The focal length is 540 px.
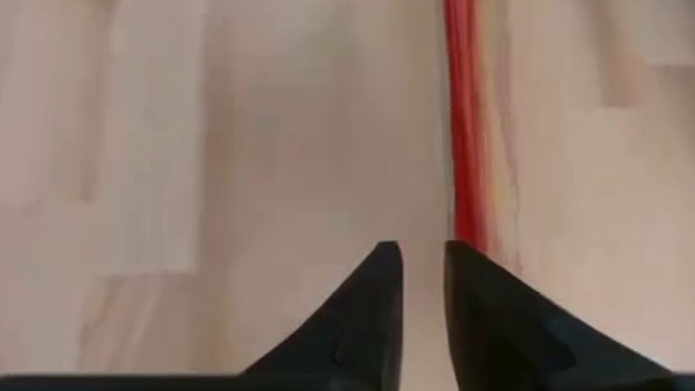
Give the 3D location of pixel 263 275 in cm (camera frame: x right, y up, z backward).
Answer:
(-3.6, -3.5, -23.9)

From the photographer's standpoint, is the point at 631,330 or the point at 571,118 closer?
the point at 631,330

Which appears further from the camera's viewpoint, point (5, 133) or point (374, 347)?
point (5, 133)

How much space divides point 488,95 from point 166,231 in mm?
169

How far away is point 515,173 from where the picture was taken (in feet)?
0.851

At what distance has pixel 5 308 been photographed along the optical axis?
229 mm

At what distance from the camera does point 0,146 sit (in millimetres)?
245

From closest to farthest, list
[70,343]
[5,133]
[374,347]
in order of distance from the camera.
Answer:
[374,347] < [70,343] < [5,133]

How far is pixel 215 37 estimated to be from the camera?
267mm

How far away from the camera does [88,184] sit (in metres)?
0.244

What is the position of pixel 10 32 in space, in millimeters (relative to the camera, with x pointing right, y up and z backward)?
(-161, 79, -260)

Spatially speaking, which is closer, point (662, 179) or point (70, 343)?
point (70, 343)

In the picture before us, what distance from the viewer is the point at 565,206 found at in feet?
0.841

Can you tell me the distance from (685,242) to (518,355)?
0.240 metres

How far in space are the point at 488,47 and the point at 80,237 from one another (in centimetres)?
21.7

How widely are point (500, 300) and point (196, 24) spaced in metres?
0.237

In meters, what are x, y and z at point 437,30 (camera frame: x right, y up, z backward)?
(0.048, 0.087, -0.276)

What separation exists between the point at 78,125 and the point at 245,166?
0.079 metres

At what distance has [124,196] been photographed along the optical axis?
0.800 feet

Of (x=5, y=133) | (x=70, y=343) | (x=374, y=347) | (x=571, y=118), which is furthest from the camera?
(x=571, y=118)

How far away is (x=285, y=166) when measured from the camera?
0.827 ft

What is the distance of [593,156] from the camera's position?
0.264m

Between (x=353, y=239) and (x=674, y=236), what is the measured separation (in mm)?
159
